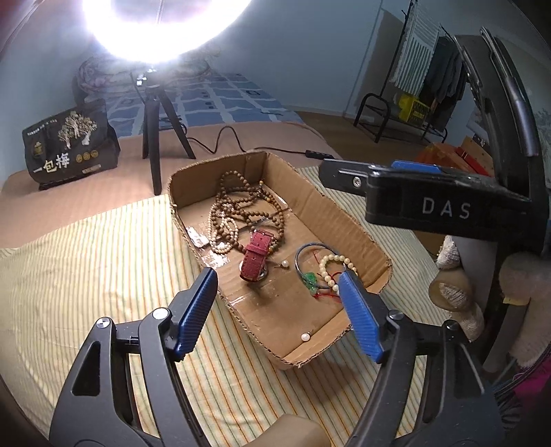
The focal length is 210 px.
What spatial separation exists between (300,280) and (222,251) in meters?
0.102

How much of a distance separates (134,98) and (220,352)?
100.8 cm

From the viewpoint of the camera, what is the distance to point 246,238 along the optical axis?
11.04 inches

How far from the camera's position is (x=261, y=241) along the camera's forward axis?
211mm

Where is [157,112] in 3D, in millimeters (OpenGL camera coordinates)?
(-187, 166, -269)

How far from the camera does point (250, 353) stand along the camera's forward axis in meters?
0.184

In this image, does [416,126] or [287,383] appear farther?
[416,126]

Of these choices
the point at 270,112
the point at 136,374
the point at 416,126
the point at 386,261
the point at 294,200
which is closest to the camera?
the point at 136,374

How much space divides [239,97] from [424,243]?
1113 millimetres

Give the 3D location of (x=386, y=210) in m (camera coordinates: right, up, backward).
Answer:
(0.040, 0.002, -0.070)

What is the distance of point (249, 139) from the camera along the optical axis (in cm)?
48.8

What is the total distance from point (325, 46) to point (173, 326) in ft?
6.712

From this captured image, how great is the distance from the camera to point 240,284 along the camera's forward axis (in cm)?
23.3

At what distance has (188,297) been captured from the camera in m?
0.086

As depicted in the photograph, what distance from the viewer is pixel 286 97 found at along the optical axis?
1.662 metres

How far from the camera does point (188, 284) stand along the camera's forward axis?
0.727 ft

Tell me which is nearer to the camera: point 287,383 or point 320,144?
point 287,383
